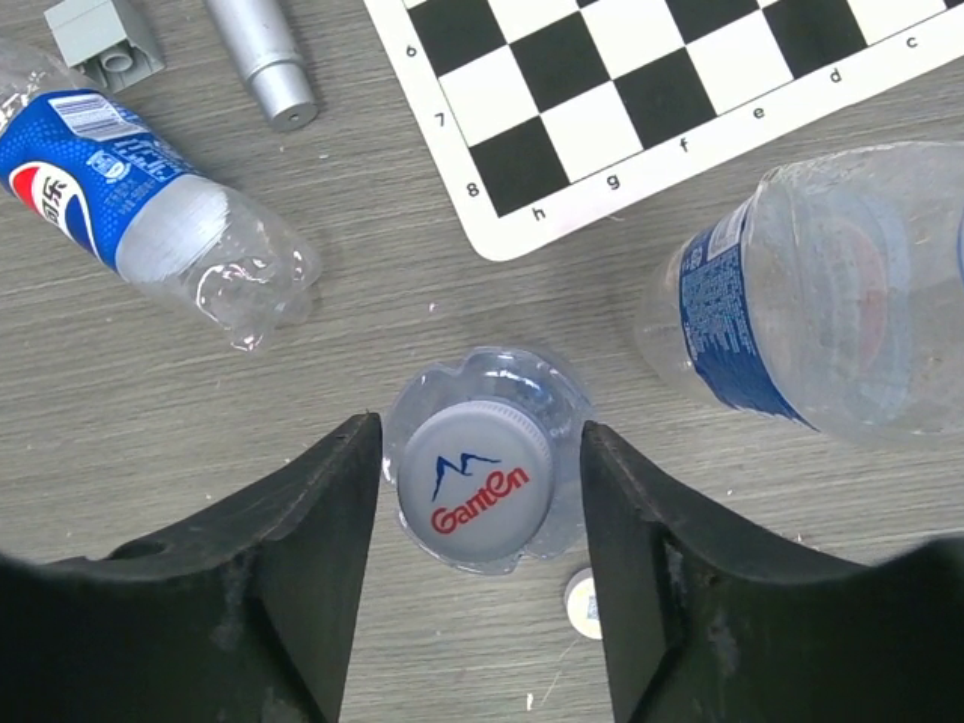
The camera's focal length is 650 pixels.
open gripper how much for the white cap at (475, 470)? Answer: around 32 millimeters
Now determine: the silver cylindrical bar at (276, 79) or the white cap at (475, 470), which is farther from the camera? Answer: the silver cylindrical bar
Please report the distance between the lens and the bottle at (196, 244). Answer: around 263 millimeters
